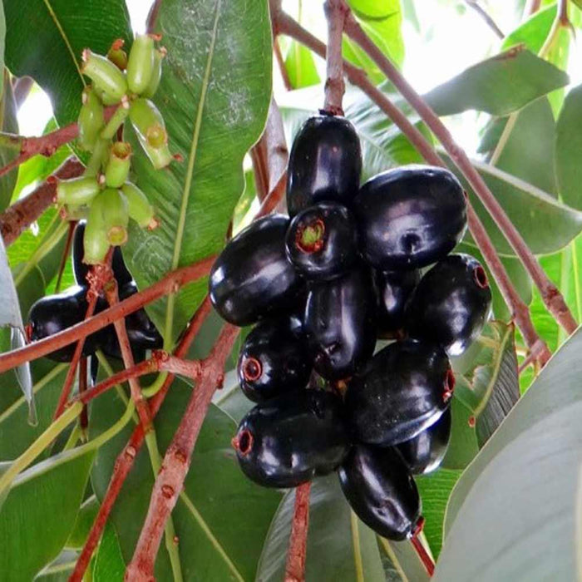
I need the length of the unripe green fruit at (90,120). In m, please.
0.015 m
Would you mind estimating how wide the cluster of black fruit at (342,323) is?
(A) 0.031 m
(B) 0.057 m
B
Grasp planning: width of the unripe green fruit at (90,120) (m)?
0.006 m
